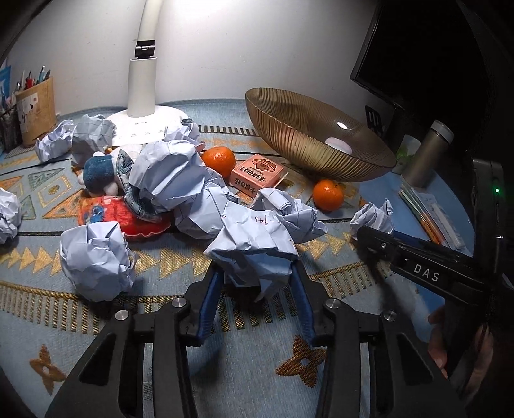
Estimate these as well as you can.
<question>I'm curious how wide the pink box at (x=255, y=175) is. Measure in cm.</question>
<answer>4.8 cm.</answer>
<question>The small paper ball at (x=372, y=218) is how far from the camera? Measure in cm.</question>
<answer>18.1 cm.</answer>
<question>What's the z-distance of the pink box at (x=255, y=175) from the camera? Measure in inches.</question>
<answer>8.1 in.</answer>
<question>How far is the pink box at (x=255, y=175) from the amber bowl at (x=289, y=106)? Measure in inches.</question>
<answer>10.5 in.</answer>
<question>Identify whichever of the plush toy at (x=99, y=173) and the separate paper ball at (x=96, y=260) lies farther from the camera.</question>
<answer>The plush toy.</answer>
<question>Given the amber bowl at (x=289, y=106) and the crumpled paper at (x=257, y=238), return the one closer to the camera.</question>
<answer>The crumpled paper.</answer>
